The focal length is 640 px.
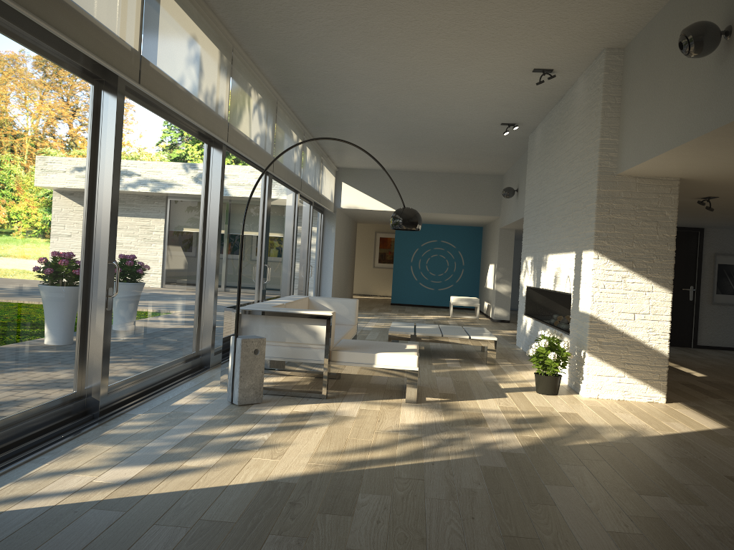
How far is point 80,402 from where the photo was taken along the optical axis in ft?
12.9

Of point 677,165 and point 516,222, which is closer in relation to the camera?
point 677,165

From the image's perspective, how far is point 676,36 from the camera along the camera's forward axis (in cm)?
436

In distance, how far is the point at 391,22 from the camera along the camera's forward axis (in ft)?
17.2

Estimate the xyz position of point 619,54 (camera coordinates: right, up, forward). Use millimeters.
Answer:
(2193, 1842, 5516)

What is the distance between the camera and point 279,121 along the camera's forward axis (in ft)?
26.0

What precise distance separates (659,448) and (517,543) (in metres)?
1.98

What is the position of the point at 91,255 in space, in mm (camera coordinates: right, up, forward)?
(-1725, 72, 3978)

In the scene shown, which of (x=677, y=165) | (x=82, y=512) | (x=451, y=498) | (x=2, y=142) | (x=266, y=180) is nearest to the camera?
(x=82, y=512)

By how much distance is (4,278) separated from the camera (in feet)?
10.5

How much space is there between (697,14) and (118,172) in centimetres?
381

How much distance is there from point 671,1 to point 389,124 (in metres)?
4.90

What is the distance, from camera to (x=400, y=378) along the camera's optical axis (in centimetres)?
595

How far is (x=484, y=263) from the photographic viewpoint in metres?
15.8

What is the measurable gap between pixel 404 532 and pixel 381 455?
992 mm

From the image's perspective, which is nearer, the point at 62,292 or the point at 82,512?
the point at 82,512

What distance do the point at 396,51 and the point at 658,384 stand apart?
3795 mm

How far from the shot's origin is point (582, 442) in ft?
13.2

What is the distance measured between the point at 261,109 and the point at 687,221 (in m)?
6.41

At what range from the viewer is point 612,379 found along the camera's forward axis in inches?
217

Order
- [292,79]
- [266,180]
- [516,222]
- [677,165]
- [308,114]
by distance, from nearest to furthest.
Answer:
[677,165]
[292,79]
[266,180]
[308,114]
[516,222]

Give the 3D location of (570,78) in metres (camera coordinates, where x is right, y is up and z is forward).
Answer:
(2.06, 1.91, 6.43)

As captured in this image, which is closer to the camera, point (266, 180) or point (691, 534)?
point (691, 534)
